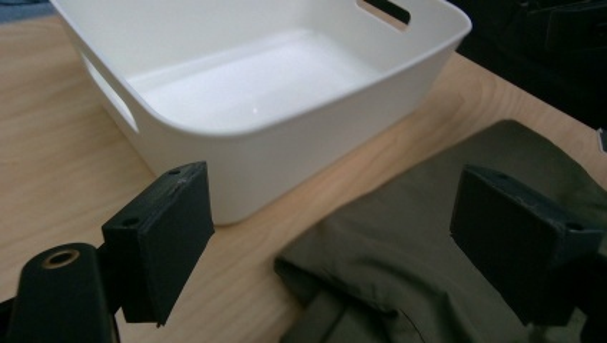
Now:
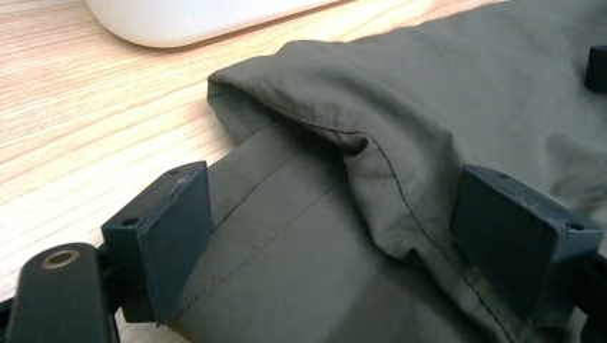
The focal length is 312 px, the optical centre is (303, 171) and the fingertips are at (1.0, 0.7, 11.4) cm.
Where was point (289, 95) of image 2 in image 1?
[340, 278]
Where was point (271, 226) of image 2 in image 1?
out of view
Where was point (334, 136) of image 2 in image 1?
[374, 305]
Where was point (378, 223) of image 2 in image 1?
out of view
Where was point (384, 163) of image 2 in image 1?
[409, 323]
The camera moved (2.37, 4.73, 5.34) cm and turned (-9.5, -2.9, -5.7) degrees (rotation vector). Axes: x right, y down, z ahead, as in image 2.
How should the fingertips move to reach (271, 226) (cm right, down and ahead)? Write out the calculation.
Match in image 1: out of view, so can't triangulate
Depth by eye ≈ 9.7 cm
Right of the camera = (x - centre x) * depth / focal length = (271 - 303) * 9.7 / 312 = -1.0 cm
Down from the camera = (y - centre y) * depth / focal length = (226 - 171) * 9.7 / 312 = 1.7 cm
From the fingertips = (right, down, depth) - fingertips = (-1.0, 1.7, 9.7) - (1.0, 0.7, 11.4) = (-2.0, 1.0, -1.7) cm
Would the fingertips close on that exact spot? yes
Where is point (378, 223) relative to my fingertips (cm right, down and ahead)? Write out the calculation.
Match in image 1: out of view, so can't triangulate
Depth by eye ≈ 9.6 cm
Right of the camera = (x - centre x) * depth / focal length = (378 - 303) * 9.6 / 312 = 2.3 cm
Down from the camera = (y - centre y) * depth / focal length = (223 - 171) * 9.6 / 312 = 1.6 cm
From the fingertips = (right, down, depth) - fingertips = (2.3, 1.6, 9.6) - (1.0, 0.7, 11.4) = (1.3, 0.9, -1.8) cm
Would the fingertips close on that exact spot? yes
